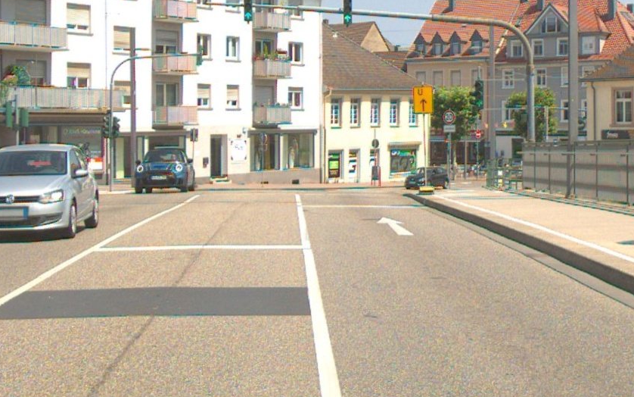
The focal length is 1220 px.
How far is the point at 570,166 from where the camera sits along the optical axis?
29239mm

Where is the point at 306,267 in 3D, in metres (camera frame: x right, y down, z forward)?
(-0.12, 0.77, 14.48)

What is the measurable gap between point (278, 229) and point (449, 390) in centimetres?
1322

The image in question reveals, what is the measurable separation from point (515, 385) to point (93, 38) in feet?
188

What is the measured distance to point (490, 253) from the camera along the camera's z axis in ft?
53.5

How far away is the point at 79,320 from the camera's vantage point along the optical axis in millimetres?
10436

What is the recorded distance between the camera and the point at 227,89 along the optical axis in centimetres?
7395

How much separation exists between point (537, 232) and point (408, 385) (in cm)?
1061

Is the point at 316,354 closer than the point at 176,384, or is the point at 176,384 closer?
the point at 176,384

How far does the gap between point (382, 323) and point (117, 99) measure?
176ft

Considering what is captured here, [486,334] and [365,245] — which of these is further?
[365,245]

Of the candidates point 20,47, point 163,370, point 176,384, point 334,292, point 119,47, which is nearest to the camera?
point 176,384

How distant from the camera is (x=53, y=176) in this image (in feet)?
65.3

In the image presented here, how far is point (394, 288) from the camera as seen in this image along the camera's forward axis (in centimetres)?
1250

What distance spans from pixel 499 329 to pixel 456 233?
10.2 m

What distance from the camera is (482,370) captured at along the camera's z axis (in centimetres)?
806

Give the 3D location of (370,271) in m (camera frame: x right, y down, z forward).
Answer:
(0.62, 0.79, 14.04)

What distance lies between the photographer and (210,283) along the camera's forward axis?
12855 millimetres

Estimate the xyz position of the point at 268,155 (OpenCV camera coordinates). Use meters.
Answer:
(-3.10, -2.67, 79.49)

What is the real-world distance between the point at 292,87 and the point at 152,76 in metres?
13.9

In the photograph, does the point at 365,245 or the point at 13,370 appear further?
the point at 365,245

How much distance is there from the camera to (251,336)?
370 inches

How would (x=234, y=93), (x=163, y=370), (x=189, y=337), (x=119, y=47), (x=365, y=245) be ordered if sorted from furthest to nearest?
(x=234, y=93) → (x=119, y=47) → (x=365, y=245) → (x=189, y=337) → (x=163, y=370)
